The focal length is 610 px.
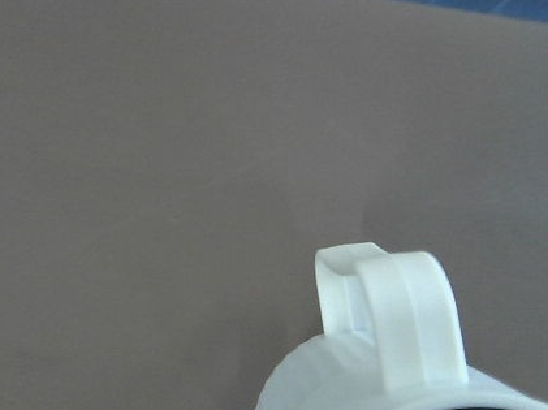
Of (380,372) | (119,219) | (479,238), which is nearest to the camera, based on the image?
(380,372)

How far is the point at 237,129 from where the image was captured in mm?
220

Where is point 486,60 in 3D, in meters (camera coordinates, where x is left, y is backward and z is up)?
(-0.079, -0.234, 0.054)

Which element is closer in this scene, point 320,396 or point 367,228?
point 320,396

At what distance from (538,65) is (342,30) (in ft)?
0.250

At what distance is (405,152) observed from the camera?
23.0 cm

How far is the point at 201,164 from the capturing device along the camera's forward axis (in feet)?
0.718

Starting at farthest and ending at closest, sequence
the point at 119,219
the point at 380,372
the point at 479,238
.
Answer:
1. the point at 479,238
2. the point at 119,219
3. the point at 380,372

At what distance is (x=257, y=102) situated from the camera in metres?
0.221

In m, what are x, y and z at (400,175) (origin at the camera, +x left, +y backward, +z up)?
(-0.047, -0.230, 0.011)

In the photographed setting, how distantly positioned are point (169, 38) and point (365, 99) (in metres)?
0.075

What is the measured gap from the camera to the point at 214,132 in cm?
21.9

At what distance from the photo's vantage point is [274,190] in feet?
0.732

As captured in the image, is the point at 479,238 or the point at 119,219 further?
the point at 479,238

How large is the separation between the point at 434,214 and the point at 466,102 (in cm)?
4.4

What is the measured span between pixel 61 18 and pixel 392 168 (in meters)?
0.132

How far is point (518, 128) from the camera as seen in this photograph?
9.31 inches

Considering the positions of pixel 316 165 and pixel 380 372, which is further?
pixel 316 165

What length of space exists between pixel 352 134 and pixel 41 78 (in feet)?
0.376

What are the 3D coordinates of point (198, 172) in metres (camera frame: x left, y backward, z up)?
(0.027, -0.219, 0.012)

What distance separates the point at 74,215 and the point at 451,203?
13.9cm

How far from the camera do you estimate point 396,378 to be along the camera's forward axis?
159 mm

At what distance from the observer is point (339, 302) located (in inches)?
8.50
